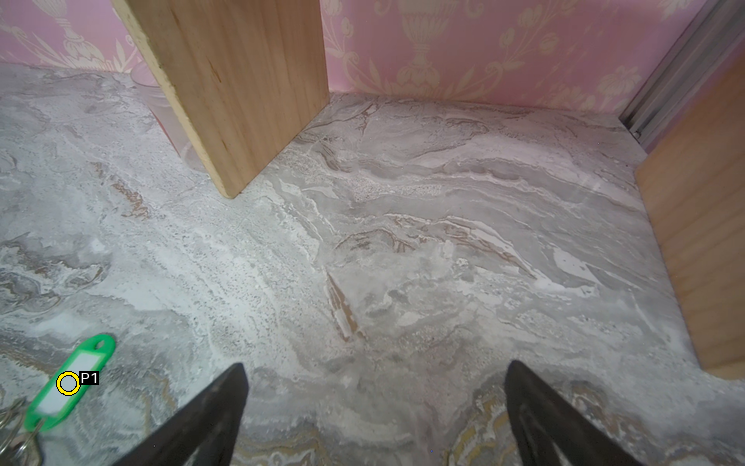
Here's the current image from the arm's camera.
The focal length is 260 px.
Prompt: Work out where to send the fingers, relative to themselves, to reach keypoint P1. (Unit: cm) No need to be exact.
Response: left 18 centimeters, down 6 centimeters and forward 4 centimeters

